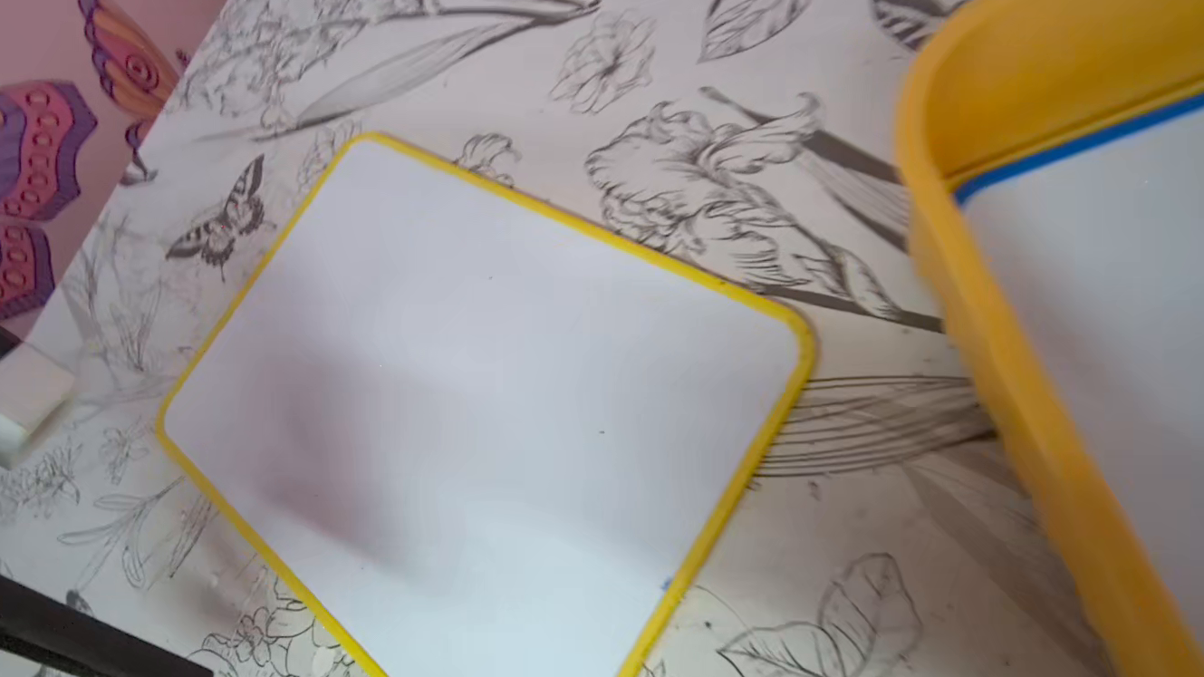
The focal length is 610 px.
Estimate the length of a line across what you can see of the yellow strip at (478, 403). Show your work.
Actual size ≈ 21.4 cm
Edge pixels: (341, 641), (584, 221)
Size in the image = √((584 − 341)² + (641 − 221)²) = 485 px
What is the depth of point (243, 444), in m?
0.333
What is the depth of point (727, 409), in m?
0.247
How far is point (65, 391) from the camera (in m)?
0.205
